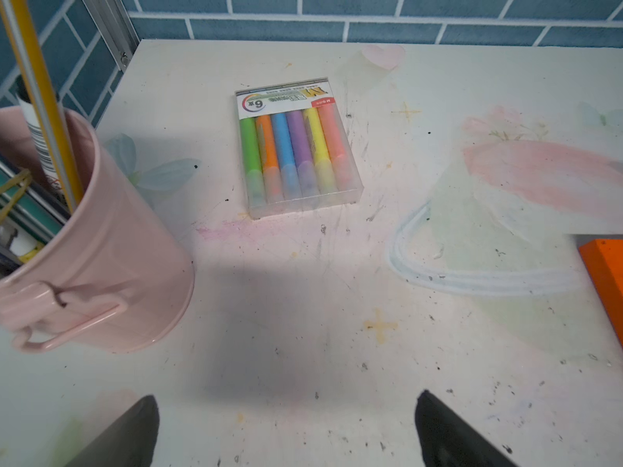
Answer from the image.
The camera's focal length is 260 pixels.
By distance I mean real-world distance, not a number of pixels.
The distance of point (227,35) from point (162,316) is about 37.4 centimeters.
Of point (350,83) and point (93,262), the more remote from the camera is point (350,83).
Between point (162,316) and point (227,35), the object deeper in the scene is point (227,35).
Depth-wise, of point (197,27) and point (8,124), the nearer is point (8,124).
The distance between the lens and point (14,375) is 16.5 centimeters.
As the crow flies, point (93,262) to point (350,83) is 32.0 centimeters.
